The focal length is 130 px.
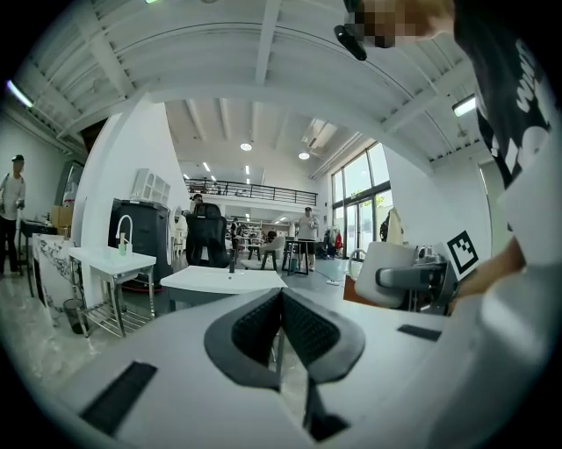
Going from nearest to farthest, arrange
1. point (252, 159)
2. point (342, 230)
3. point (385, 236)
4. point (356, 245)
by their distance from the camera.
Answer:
point (385, 236), point (356, 245), point (342, 230), point (252, 159)

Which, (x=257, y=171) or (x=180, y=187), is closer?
(x=180, y=187)

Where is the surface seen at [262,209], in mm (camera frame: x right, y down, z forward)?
(-905, -728, 6637)

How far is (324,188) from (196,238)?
657.1 cm

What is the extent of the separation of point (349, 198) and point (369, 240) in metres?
2.041

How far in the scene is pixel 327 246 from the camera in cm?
557.6

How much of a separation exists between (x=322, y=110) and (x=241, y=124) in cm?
571.5

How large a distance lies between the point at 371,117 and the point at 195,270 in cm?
276.2

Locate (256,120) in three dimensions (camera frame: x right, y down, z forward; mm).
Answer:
(-1040, -4474, 4856)

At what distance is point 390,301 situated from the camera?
0.432 feet

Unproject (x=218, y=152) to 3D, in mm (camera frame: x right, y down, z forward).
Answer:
(-3306, -3779, 6134)

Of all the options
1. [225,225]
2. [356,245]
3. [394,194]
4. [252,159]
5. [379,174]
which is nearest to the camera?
[225,225]

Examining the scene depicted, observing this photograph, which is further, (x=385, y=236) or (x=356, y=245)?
(x=356, y=245)

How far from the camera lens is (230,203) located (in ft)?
20.628

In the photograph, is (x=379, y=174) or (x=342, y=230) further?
(x=342, y=230)

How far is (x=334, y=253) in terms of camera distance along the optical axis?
5.380 m

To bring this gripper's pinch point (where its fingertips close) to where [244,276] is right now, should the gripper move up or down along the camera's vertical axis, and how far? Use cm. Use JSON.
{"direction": "down", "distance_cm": 31.6}

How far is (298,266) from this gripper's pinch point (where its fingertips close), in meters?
3.214

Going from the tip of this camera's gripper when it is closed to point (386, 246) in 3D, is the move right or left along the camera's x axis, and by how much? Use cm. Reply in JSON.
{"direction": "right", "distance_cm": 15.5}

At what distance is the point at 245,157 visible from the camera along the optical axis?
644.0 cm

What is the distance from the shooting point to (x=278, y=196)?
6.786 m

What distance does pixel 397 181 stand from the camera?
9.405ft

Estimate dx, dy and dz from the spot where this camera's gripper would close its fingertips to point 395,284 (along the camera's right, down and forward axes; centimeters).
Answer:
(13.5, 2.3, 1.7)

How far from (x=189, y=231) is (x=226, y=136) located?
6.709 m

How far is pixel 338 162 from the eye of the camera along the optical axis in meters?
5.635

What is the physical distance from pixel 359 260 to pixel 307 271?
308.4cm

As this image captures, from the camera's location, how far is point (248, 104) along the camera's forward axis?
13.909ft
